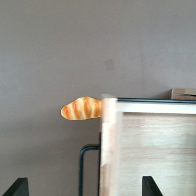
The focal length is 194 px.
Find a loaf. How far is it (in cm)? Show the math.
Location: (80, 108)
Endpoints: (81, 97), (81, 119)
Size in pixels = 119 - 97 = 22 px
True size ≈ 6.2 cm
Distance = focal length * true size / size in pixels = 194 * 6.2 / 22 = 54.7 cm
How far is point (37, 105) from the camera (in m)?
0.56
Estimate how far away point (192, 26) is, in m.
0.54
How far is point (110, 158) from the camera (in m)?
0.26
